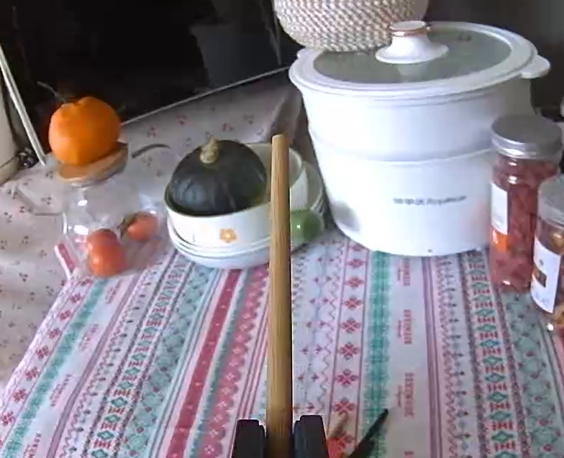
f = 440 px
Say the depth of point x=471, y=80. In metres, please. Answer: 0.406
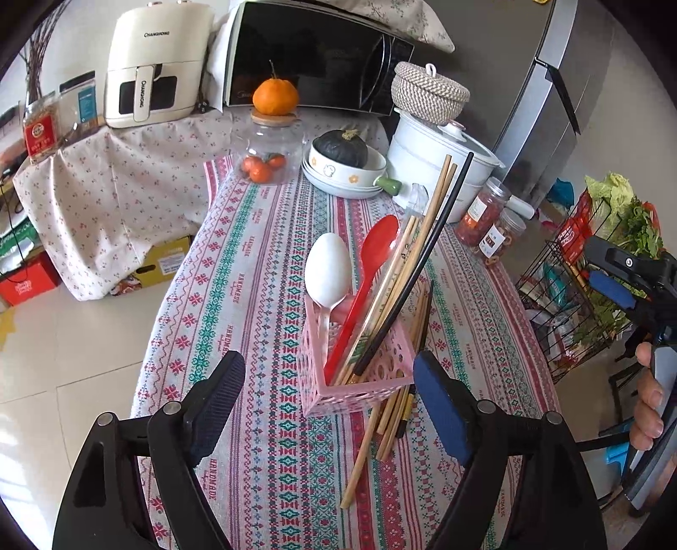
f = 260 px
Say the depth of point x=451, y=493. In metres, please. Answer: 0.190
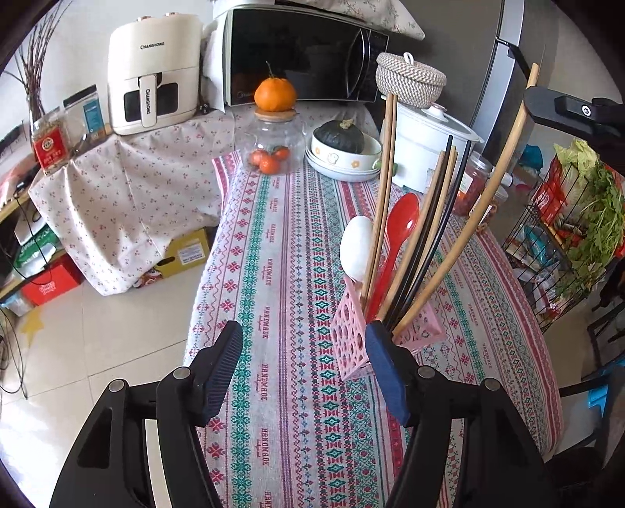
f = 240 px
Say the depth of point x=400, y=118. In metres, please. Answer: 0.409
